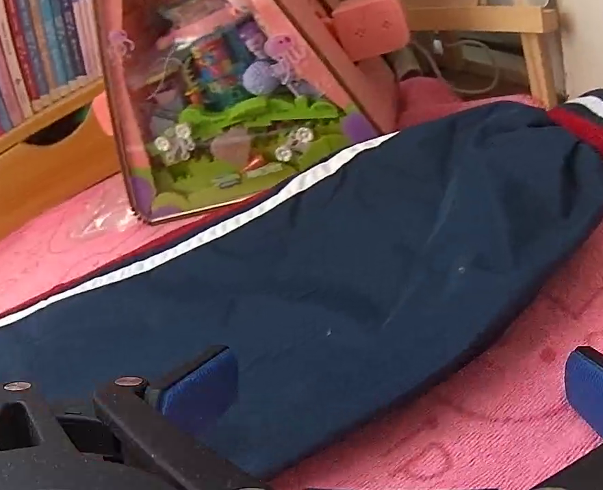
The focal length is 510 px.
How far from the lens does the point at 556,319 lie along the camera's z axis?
0.503 feet

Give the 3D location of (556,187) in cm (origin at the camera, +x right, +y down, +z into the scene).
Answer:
(8.9, -2.0, 16.5)

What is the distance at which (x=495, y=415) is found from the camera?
0.447 feet

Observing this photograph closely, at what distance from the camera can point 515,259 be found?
15.8 centimetres

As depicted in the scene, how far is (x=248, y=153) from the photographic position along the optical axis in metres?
0.31

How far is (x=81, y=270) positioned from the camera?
1.073 feet

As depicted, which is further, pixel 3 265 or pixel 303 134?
pixel 3 265

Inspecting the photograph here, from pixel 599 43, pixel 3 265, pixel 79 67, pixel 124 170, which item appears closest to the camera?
pixel 599 43

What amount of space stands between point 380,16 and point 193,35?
4.25 inches

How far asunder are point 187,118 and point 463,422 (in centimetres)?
24.0

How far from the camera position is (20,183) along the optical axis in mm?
426

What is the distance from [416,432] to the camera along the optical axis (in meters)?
0.14

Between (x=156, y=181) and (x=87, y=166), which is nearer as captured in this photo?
(x=156, y=181)

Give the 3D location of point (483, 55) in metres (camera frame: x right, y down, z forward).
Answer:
(0.118, -0.128, 0.311)

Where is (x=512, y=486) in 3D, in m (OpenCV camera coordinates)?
(0.053, 0.065, 0.116)

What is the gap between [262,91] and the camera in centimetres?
28.3

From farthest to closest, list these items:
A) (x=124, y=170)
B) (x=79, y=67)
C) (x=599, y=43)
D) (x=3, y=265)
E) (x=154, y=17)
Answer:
(x=79, y=67), (x=3, y=265), (x=124, y=170), (x=154, y=17), (x=599, y=43)

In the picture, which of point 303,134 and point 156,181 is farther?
point 156,181

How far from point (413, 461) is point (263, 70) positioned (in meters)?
0.22

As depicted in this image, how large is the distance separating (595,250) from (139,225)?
0.938 ft

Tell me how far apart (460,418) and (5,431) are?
0.396ft

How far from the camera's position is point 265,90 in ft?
0.93

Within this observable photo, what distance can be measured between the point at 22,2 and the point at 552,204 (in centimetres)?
48.6
